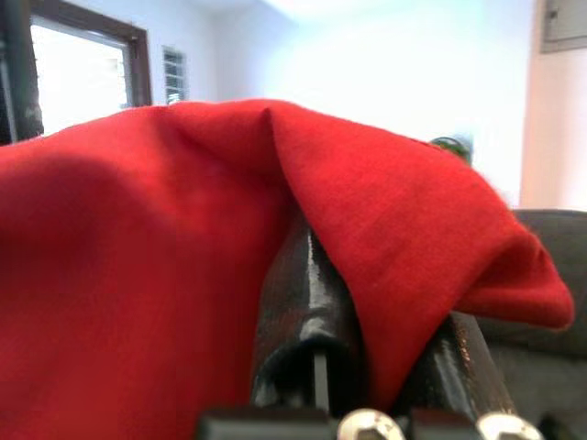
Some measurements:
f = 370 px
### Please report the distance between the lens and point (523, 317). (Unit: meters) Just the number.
0.06

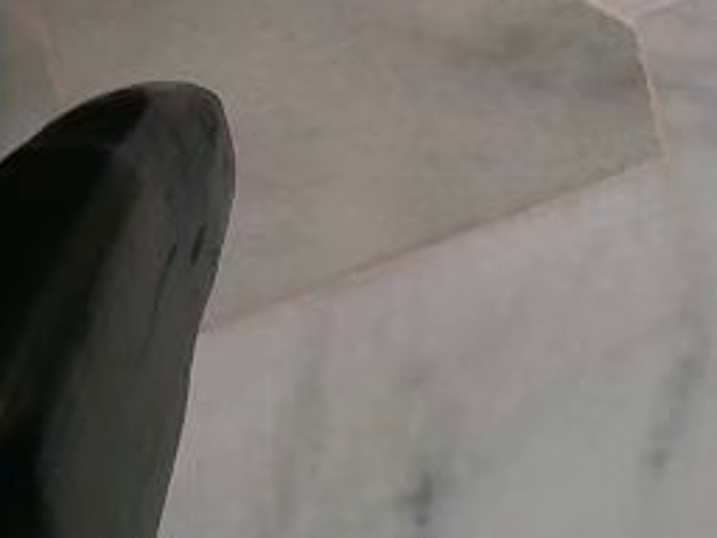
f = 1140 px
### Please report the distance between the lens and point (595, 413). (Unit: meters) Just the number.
0.71

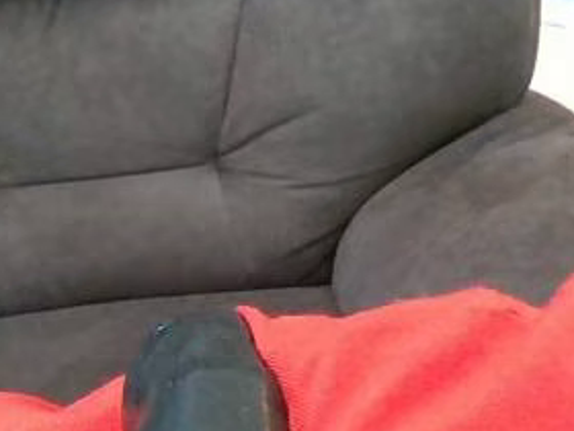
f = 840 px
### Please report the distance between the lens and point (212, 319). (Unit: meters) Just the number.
0.09

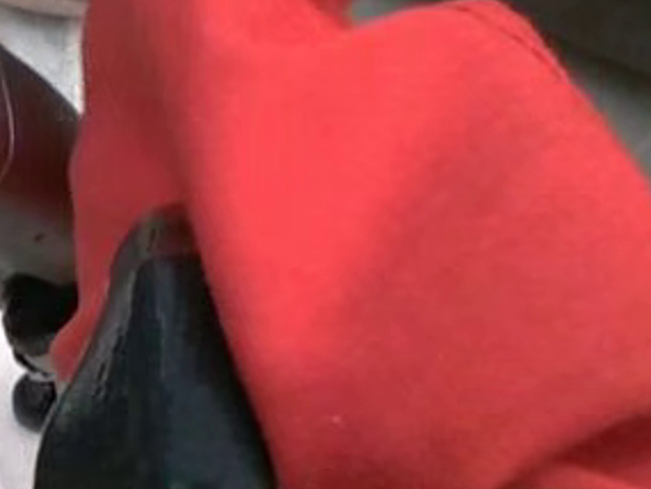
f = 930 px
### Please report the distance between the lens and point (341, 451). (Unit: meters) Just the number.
0.06

